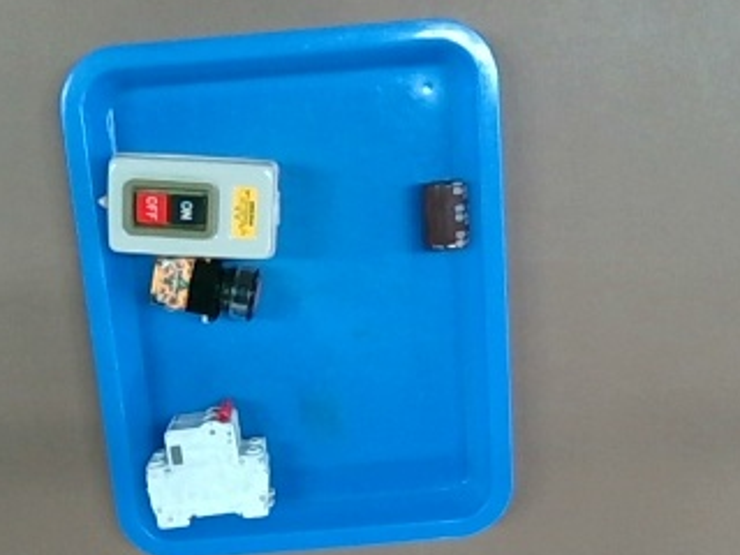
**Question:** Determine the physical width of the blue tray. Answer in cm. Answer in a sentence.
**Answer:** For the blue tray, the width is 26.5 cm.

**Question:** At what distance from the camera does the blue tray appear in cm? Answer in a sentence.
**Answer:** The camera's distance to the blue tray comes out to 61.8 cm.

